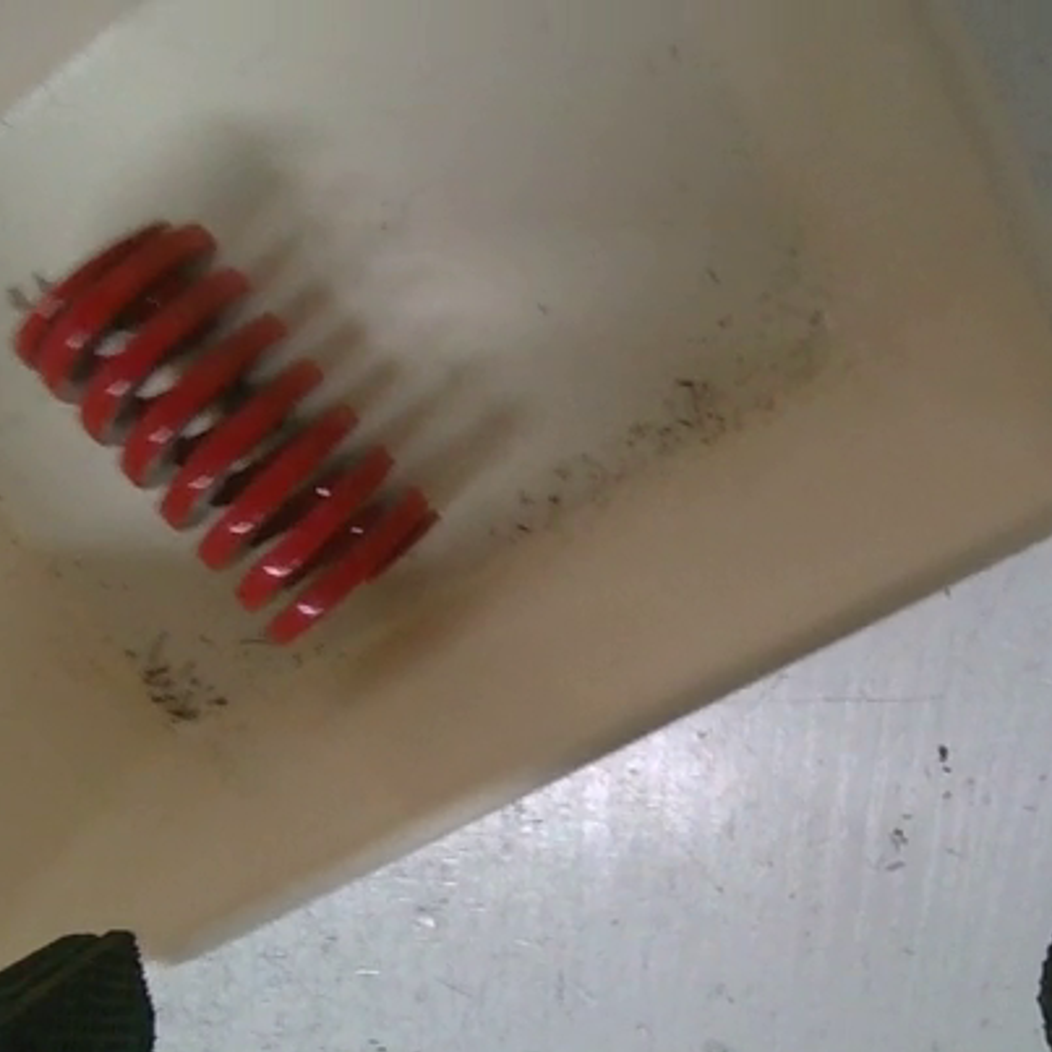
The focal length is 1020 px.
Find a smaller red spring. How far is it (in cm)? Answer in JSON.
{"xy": [131, 340], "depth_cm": 12.6}
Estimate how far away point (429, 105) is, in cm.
14.0
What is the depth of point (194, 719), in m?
0.17
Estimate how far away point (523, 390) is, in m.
0.15
